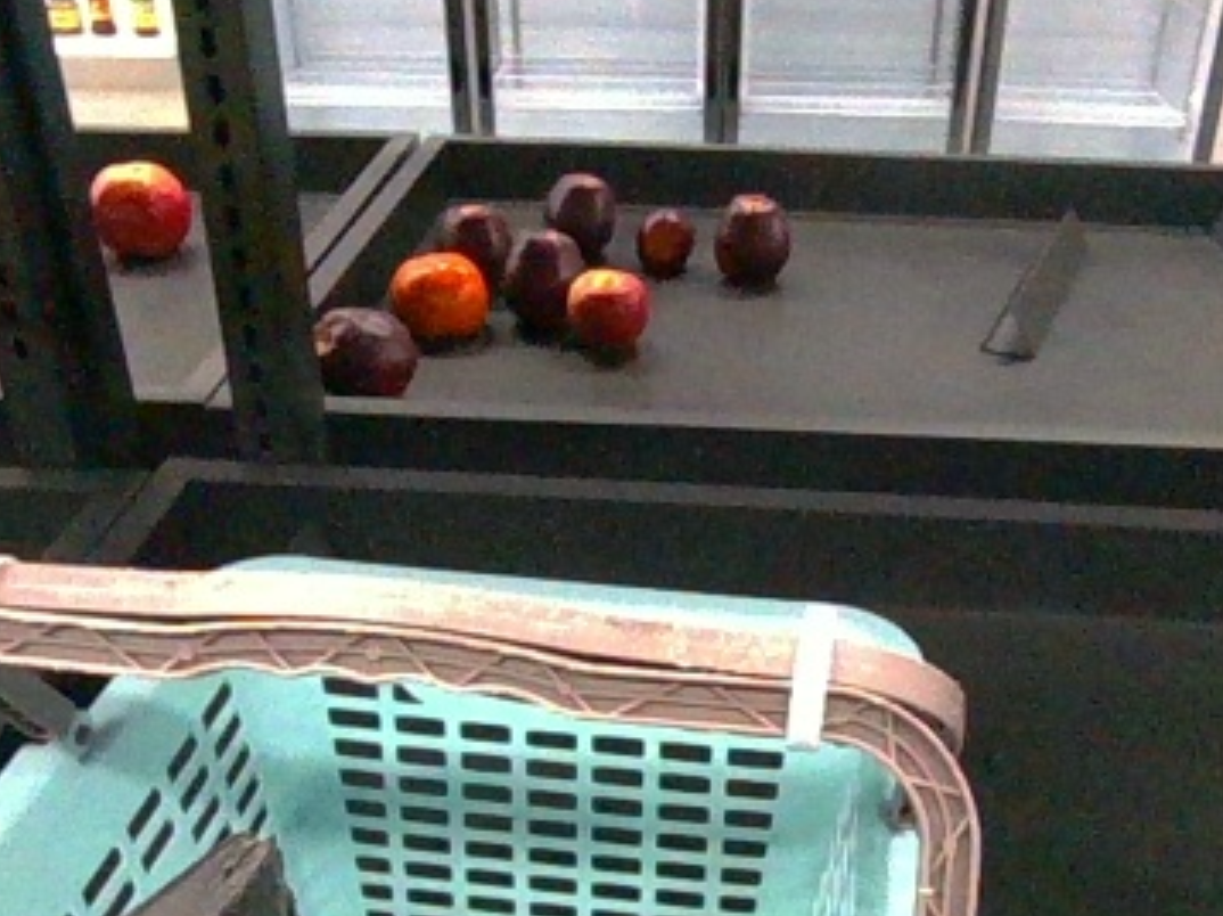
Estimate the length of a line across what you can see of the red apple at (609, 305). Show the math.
Actual span ≈ 7.5 cm
Edge pixels: (609, 271), (609, 357)
Span in the image = 357 - 271 = 86 px
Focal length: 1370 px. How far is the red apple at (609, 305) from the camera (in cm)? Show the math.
Distance = focal length × actual span / span in the image = 1370 × 7.5 / 86 = 119.5 cm
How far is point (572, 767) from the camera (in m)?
0.556
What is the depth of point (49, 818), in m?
0.423
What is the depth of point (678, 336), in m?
1.273
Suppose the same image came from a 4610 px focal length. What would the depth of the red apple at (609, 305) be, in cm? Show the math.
Distance = focal length × actual span / span in the image = 4610 × 7.5 / 86 = 402.0 cm
